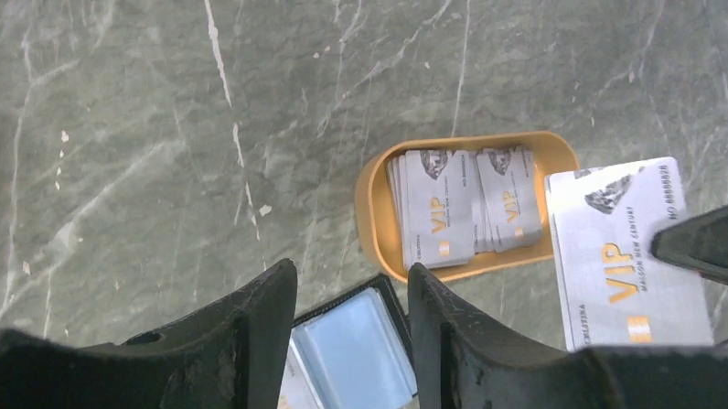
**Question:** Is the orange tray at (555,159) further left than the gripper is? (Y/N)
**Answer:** N

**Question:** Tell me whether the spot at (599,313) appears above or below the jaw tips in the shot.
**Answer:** below

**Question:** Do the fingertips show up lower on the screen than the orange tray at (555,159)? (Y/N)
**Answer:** Y

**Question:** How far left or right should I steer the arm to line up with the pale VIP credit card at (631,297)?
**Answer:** right by 12cm

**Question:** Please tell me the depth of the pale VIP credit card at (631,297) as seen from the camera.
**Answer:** 17cm

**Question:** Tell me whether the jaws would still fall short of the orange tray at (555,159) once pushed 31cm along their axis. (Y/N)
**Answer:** N

